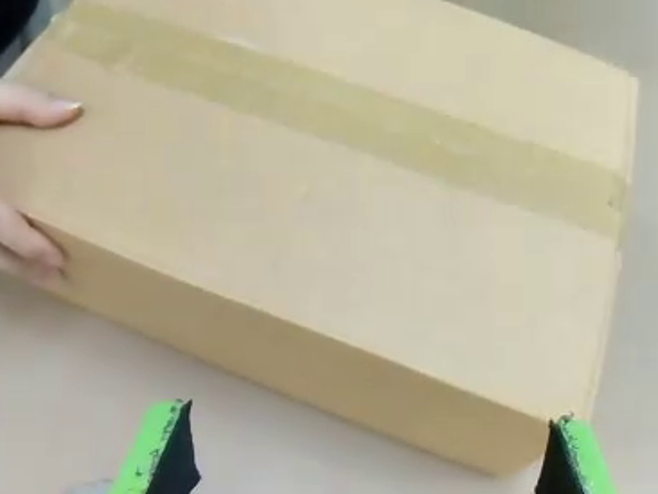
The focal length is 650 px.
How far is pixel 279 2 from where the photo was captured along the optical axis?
38.2 centimetres

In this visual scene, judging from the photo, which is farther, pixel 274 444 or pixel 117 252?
pixel 274 444

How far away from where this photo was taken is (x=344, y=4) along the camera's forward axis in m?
0.385

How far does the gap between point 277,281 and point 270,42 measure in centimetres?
15.4

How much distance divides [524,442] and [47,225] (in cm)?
25.1

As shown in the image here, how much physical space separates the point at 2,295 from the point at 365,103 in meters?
0.257

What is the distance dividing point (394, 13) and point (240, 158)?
14.5cm

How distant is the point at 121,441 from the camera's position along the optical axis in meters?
0.348

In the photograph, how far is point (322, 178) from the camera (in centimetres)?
31.6

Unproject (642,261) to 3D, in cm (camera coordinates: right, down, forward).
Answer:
(22.7, 0.9, 43.5)

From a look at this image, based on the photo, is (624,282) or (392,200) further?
(624,282)

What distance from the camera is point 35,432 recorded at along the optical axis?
345 millimetres

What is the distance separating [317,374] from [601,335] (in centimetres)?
13.8

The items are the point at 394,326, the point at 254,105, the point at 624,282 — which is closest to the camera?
the point at 394,326

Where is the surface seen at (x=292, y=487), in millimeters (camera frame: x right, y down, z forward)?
(-20, 132, 341)

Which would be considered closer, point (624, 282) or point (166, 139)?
point (166, 139)

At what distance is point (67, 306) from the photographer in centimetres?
38.1

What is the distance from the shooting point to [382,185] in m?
0.315

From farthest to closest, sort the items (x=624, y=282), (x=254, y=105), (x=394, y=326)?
(x=624, y=282) > (x=254, y=105) > (x=394, y=326)

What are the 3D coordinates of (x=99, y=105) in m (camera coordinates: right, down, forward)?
(-0.124, -0.077, 0.333)

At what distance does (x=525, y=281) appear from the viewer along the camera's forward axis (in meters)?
0.292

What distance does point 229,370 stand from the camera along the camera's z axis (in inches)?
14.23

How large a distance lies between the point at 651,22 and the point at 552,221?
1.355 ft
